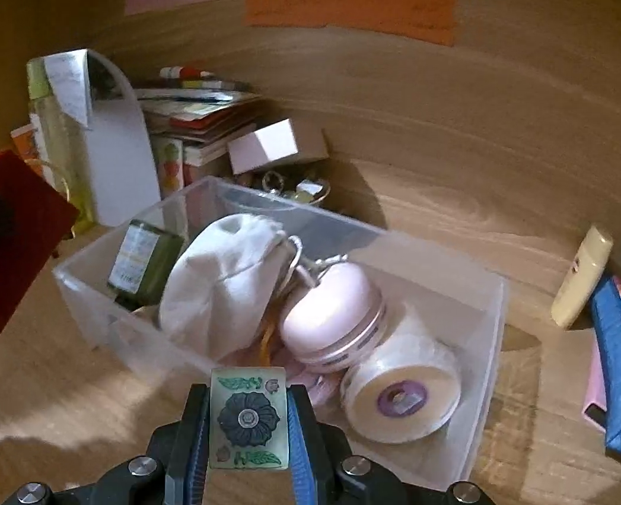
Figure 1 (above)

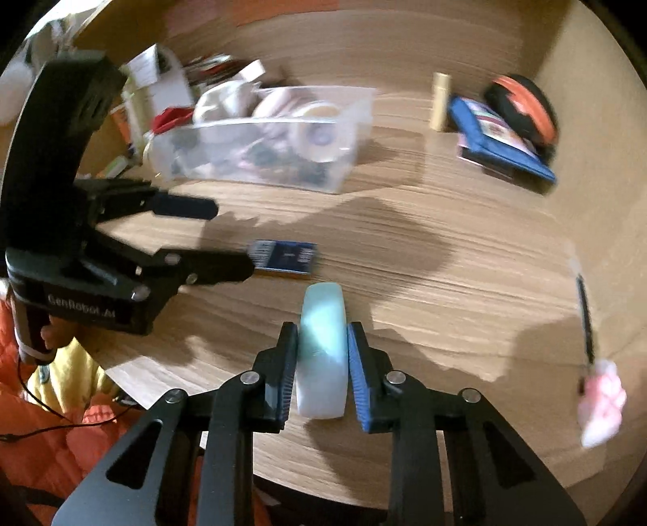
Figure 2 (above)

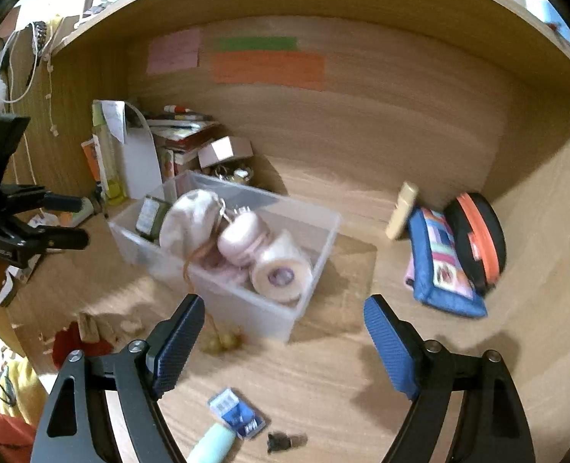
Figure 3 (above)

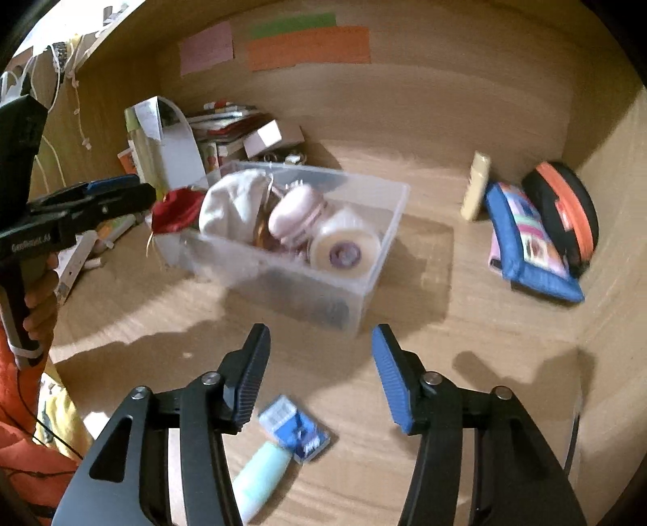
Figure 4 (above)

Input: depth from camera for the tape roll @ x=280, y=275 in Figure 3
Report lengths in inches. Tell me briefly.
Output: Around 9.9 inches.
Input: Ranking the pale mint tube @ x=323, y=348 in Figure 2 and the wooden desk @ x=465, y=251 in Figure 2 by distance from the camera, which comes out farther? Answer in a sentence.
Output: The wooden desk is the farther one.
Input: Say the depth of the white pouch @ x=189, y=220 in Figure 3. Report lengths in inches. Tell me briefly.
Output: Maybe 9.1 inches.
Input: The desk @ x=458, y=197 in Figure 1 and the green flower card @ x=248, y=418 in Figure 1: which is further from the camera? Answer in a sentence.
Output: I think the desk.
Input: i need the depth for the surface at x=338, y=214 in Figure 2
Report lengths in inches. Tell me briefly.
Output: Roughly 7.9 inches from the viewpoint.
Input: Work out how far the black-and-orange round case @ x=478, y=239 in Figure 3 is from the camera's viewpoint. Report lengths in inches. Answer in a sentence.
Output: It's about 8.7 inches away.
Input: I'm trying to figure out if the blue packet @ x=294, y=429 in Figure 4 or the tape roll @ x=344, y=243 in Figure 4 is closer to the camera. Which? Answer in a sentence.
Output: The blue packet is closest.
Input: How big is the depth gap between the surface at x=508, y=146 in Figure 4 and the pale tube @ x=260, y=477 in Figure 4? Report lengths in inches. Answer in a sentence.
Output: That's about 5.5 inches.
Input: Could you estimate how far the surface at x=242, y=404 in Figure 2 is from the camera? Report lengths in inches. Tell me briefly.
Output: About 2.5 inches from the camera.
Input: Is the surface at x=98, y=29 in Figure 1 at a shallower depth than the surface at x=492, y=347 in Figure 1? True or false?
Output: false
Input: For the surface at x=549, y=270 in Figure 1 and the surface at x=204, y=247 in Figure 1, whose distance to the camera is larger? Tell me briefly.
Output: The surface at x=549, y=270 in Figure 1.
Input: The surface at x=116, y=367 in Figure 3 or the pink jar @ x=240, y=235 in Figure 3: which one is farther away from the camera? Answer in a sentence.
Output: The farther one is the pink jar @ x=240, y=235 in Figure 3.
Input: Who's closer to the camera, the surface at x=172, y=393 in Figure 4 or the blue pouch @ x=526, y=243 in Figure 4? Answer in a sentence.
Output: The surface at x=172, y=393 in Figure 4 is closer to the camera.
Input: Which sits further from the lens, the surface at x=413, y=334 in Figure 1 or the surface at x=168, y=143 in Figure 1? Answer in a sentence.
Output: The surface at x=168, y=143 in Figure 1 lies farther out.
